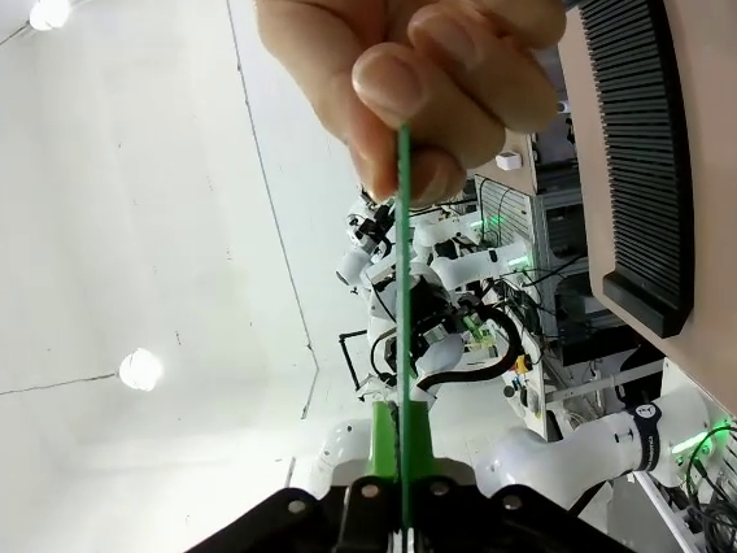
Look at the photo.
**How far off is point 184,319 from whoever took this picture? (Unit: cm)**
529

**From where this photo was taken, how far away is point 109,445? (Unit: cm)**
456

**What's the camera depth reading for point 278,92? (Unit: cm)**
466

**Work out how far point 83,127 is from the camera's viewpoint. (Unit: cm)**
456

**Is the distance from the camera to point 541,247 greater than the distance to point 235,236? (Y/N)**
N.

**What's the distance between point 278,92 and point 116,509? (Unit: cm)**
447

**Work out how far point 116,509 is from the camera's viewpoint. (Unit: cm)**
356

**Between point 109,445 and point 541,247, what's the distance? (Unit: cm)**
506

